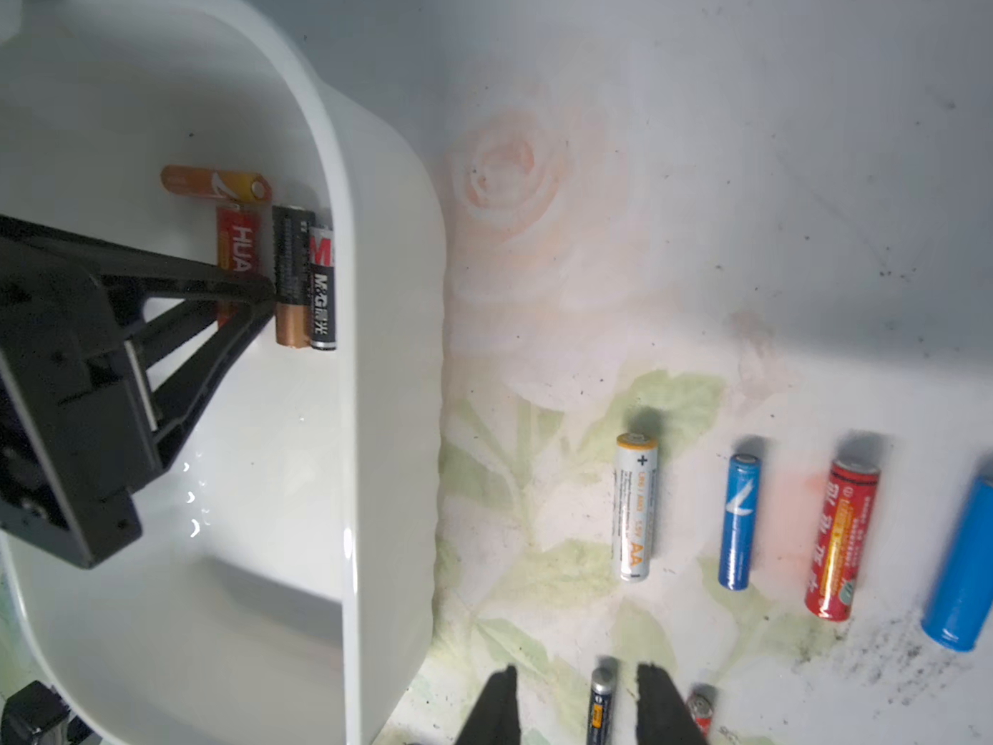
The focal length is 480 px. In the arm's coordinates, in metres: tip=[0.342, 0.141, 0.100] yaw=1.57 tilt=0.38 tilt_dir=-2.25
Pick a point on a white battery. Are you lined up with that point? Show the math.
White battery: pixel (637, 450)
Where the gripper would land: (631, 517)
Error right in the picture ≈ 0.002 m
Error up in the picture ≈ 0.022 m
Picture right, in the arm's axes = (cos(yaw), sin(yaw)) = (cos(1.57), sin(1.57)) = (0.001, 1.000)
Picture up, in the arm's axes = (-sin(yaw), cos(yaw)) = (-1.000, 0.001)
Move = error right · picture right + error up · picture up = 0.002 · (0.001, 1.000) + 0.022 · (-1.000, 0.001) = (-0.022, 0.002) m
New position = tip + move = (0.342, 0.141) + (-0.022, 0.002) = (0.320, 0.143) m
Length of the move = √((-0.022)² + 0.002²) = 0.022 m
Lined up (within 0.02 m)? 0.022 ≥ 0.02, so no
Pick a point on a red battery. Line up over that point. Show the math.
Red battery: pixel (852, 486)
Where the gripper would land: (631, 517)
Error right in the picture ≈ 0.066 m
Error up in the picture ≈ 0.018 m
Picture right, in the arm's axes = (cos(yaw), sin(yaw)) = (cos(1.57), sin(1.57)) = (0.001, 1.000)
Picture up, in the arm's axes = (-sin(yaw), cos(yaw)) = (-1.000, 0.001)
Move = error right · picture right + error up · picture up = 0.066 · (0.001, 1.000) + 0.018 · (-1.000, 0.001) = (-0.018, 0.066) m
New position = tip + move = (0.342, 0.141) + (-0.018, 0.066) = (0.324, 0.207) m
Length of the move = √((-0.018)² + 0.066²) = 0.068 m
Lined up already (within 0.02 m)? 0.068 ≥ 0.02, so no
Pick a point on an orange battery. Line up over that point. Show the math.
Orange battery: pixel (198, 182)
Where the gripper would land: (631, 517)
Error right in the picture ≈ -0.167 m
Error up in the picture ≈ 0.107 m
Picture right, in the arm's axes = (cos(yaw), sin(yaw)) = (cos(1.57), sin(1.57)) = (0.001, 1.000)
Picture up, in the arm's axes = (-sin(yaw), cos(yaw)) = (-1.000, 0.001)
Move = error right · picture right + error up · picture up = -0.167 · (0.001, 1.000) + 0.107 · (-1.000, 0.001) = (-0.107, -0.167) m
New position = tip + move = (0.342, 0.141) + (-0.107, -0.167) = (0.235, -0.026) m
Length of the move = √((-0.107)² + (-0.167)²) = 0.198 m
Lined up already (within 0.02 m)? 0.198 ≥ 0.02, so no
